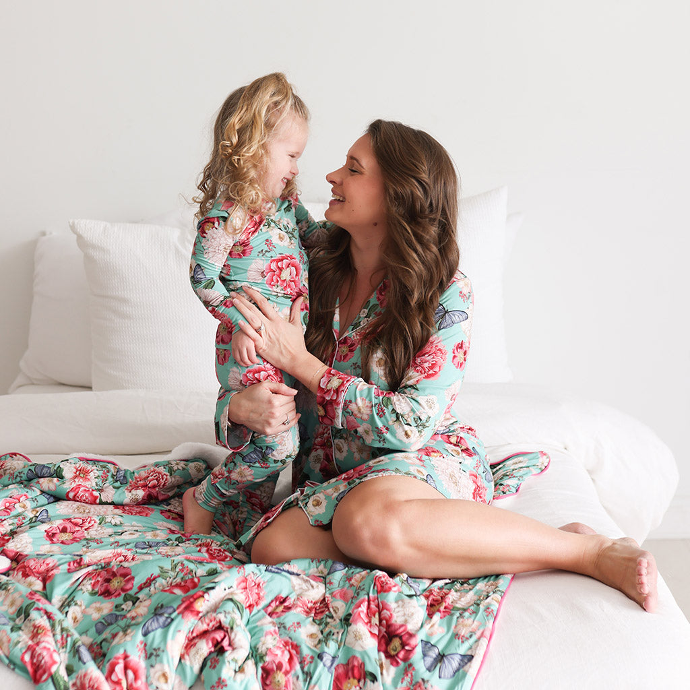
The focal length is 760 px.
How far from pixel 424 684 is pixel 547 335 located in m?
2.02

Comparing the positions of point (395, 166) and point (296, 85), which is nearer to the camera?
point (395, 166)

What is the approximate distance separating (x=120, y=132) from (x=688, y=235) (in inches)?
82.8

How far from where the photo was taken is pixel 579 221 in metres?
2.81

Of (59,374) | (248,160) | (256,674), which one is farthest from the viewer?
(59,374)

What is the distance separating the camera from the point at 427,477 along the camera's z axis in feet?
4.71

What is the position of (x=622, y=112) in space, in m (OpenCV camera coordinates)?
(1.00, -0.84, 2.75)

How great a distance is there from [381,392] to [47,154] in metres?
1.90

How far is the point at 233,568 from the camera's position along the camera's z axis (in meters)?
1.22

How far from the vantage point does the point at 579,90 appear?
2738mm

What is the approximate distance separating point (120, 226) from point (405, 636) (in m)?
1.80

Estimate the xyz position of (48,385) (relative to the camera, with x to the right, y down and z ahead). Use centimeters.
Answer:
(-104, 14, 267)

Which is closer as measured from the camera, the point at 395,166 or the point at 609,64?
the point at 395,166

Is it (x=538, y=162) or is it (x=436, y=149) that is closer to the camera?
(x=436, y=149)

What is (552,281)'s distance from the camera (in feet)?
9.34

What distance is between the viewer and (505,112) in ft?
9.08

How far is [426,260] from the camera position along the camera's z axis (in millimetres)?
1594

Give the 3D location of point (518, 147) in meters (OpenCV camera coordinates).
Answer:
(0.64, -0.73, 2.79)

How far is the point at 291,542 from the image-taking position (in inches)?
55.4

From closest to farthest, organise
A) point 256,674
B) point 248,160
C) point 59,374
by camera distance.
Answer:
point 256,674
point 248,160
point 59,374

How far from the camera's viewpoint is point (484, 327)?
2.55 metres

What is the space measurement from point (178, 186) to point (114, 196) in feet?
0.80

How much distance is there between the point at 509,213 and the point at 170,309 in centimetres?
129
